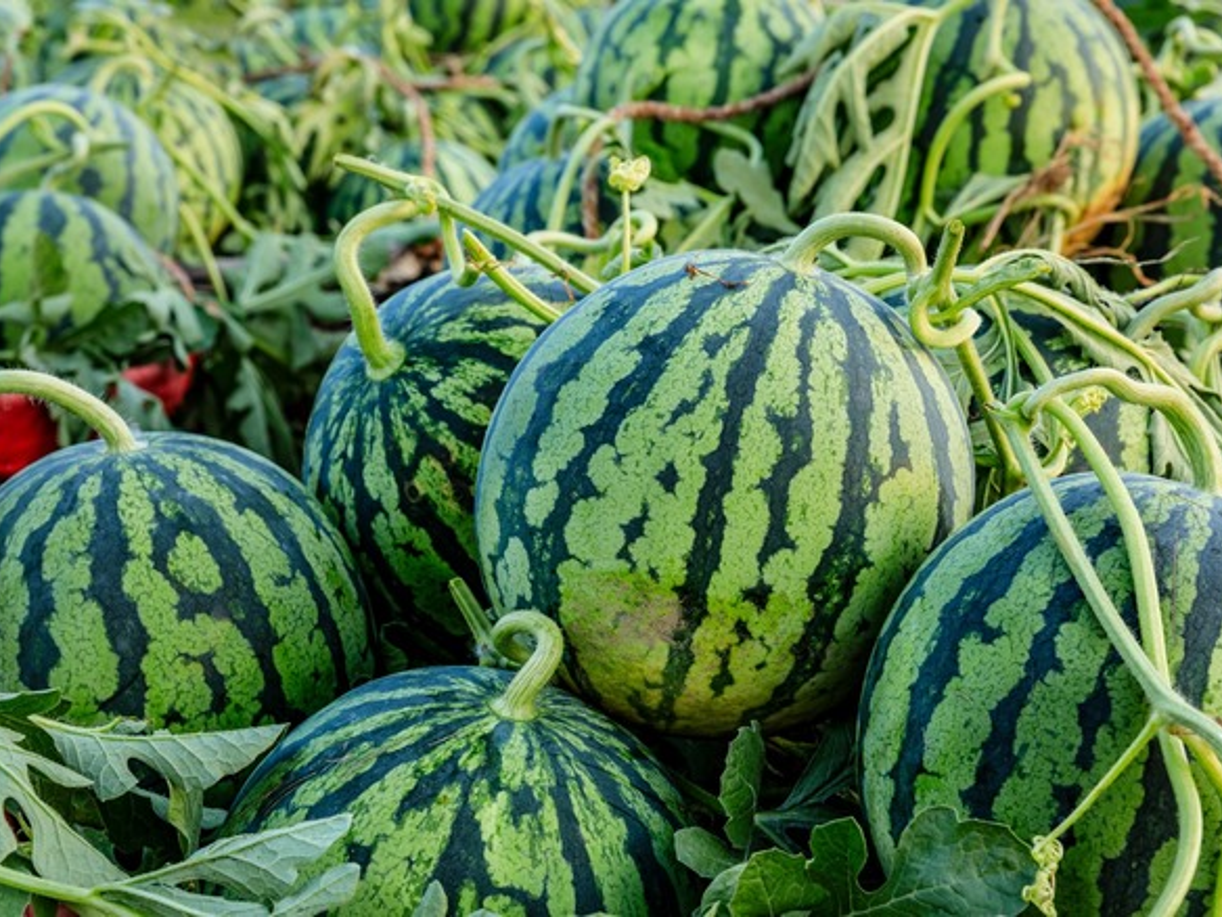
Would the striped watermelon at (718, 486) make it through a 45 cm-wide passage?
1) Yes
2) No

1

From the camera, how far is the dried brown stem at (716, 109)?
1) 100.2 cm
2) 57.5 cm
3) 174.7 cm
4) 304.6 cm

3

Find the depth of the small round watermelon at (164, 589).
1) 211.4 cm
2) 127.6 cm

2

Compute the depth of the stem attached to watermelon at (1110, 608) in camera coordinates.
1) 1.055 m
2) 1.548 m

1

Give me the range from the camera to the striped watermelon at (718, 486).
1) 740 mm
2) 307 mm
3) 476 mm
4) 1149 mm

4

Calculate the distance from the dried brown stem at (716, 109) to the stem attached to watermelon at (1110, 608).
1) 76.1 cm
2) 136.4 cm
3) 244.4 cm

1

